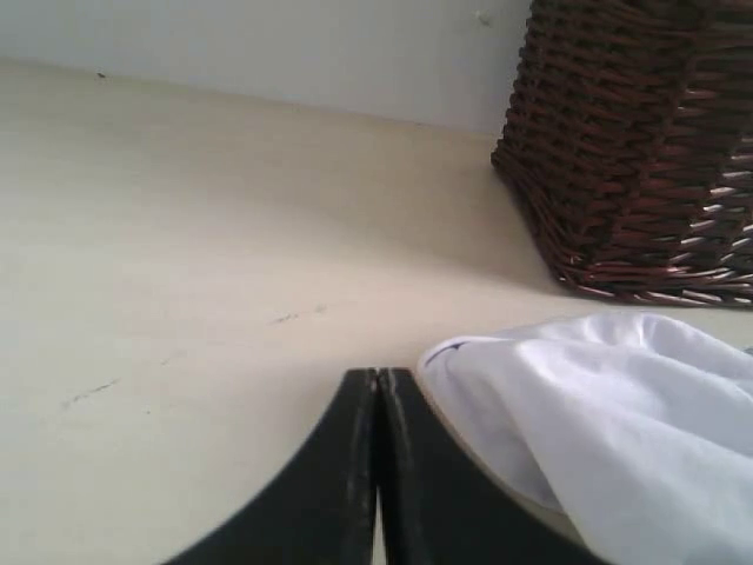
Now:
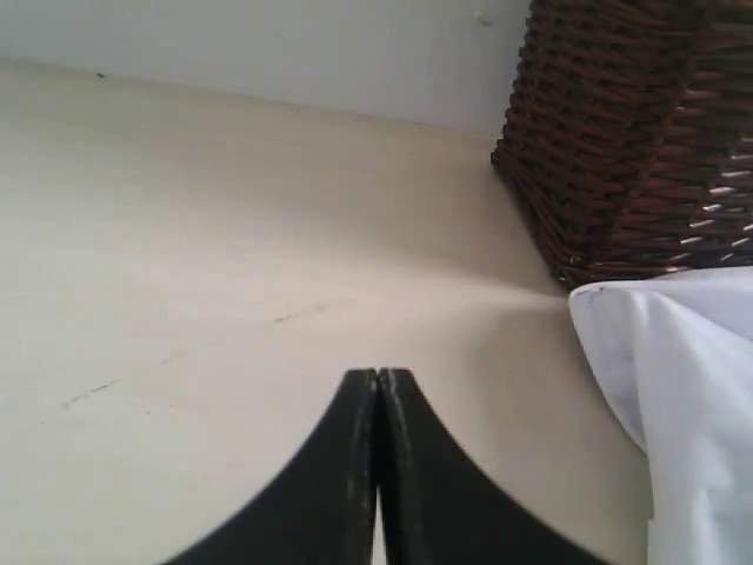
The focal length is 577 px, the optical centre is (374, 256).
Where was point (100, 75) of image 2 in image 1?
[100, 75]
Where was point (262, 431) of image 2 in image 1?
[262, 432]
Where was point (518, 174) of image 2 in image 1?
[518, 174]
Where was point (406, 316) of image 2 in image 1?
[406, 316]
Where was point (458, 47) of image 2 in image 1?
[458, 47]
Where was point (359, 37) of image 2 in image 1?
[359, 36]
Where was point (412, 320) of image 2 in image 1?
[412, 321]
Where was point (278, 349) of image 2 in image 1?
[277, 349]
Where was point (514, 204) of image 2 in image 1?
[515, 204]
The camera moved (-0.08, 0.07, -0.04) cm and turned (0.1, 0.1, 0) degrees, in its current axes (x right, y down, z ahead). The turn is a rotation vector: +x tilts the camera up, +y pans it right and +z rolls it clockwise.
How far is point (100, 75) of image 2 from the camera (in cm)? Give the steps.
Same point in image 1: (100, 75)
Lens distortion: small
Without the rotation = (100, 75) rotated by (-0.1, -0.1, 0) degrees = (99, 76)
Parallax in x = 99 - 100 = -1 px, too small to triangulate
Depth by eye ~ 64.2 cm
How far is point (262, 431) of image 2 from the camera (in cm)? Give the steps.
Same point in image 1: (262, 432)
Lens distortion: small
Without the rotation = (262, 432) rotated by (-0.1, -0.1, 0) degrees = (261, 433)
Parallax in y = 433 - 431 = 2 px, too small to triangulate
Depth by eye ~ 31.1 cm
